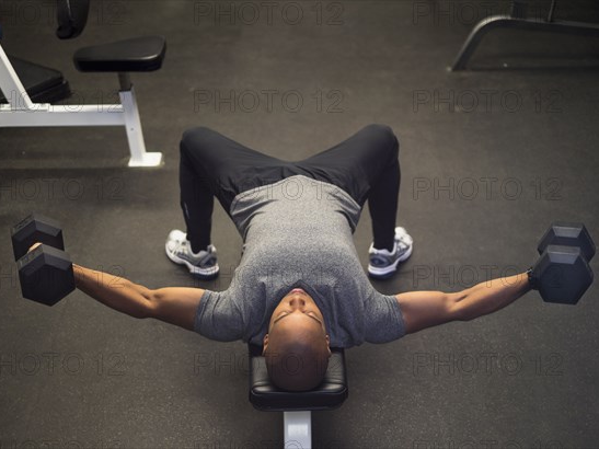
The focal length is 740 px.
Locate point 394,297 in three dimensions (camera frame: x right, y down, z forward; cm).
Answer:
(23, 17, 176)

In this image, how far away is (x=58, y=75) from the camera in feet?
10.5

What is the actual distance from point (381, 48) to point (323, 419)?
2.35 meters

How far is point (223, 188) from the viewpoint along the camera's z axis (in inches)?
78.5

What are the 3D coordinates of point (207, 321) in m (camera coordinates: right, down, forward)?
(-0.21, 0.22, 1.71)

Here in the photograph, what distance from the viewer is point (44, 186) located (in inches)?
114

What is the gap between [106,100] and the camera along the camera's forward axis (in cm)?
340

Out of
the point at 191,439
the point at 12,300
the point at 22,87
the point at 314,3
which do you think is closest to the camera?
the point at 191,439

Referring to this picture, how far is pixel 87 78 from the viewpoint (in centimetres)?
355

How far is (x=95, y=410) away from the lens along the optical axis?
2.05m

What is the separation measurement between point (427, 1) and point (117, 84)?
1.90 m

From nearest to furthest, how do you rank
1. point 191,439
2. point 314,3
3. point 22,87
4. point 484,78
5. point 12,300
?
1. point 191,439
2. point 12,300
3. point 22,87
4. point 484,78
5. point 314,3

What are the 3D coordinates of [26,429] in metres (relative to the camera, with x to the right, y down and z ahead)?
(-0.74, 0.55, 1.99)

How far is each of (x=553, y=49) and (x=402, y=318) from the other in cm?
254

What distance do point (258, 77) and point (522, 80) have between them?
127cm

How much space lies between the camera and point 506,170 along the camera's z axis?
9.74 feet

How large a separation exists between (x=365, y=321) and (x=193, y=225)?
815 millimetres

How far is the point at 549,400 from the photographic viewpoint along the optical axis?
207 centimetres

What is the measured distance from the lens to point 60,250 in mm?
1691

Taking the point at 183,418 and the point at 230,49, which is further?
the point at 230,49

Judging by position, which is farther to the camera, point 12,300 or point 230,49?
point 230,49

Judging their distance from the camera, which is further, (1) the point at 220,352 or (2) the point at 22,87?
(2) the point at 22,87

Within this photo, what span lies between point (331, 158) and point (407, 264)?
0.62 m
